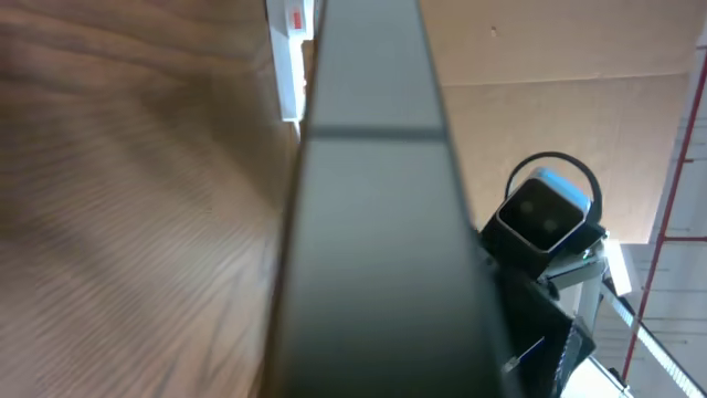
Operator: Which one is closer to the lens, the point at (632,48) or the point at (221,252), in this image?
Robot: The point at (221,252) is the nearer one.
Operator: Which sits closer to the camera, the point at (664,377) or the point at (29,314), in this frame?
Robot: Pretty sure it's the point at (29,314).
Operator: Does the point at (97,80) appear closer to the camera than the point at (625,201) in this picture?
Robot: yep
Operator: Is the point at (183,163) more than 53 cm from where the picture was taken?
Robot: nope
Operator: What's the length of the vector from the point at (29,314) to the point at (221,252)? Measure in centimeters.
Robot: Estimated: 16.9 cm.
Operator: Distance, the point at (625,201) to the point at (183,163)? Measure in centimeters.
Robot: Roughly 101.7 cm in a straight line.
